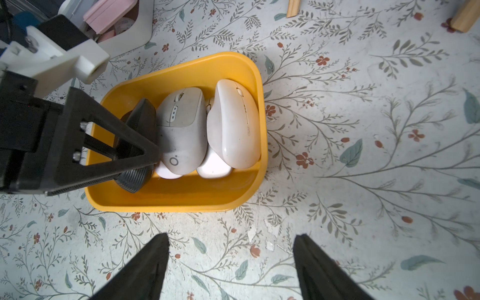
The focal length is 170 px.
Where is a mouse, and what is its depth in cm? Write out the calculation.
Pixel: (180, 110)
Opposite edges: (180, 89), (183, 174)
Size in the image = sqrt((183 - 180)^2 + (174 - 89)^2) = 85 px
True size ≈ 10.5 cm
Depth = focal length * true size / size in the image = 170 * 10.5 / 85 = 21.0 cm
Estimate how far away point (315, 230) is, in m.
0.186
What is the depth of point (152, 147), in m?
0.165
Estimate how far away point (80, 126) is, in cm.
11.7
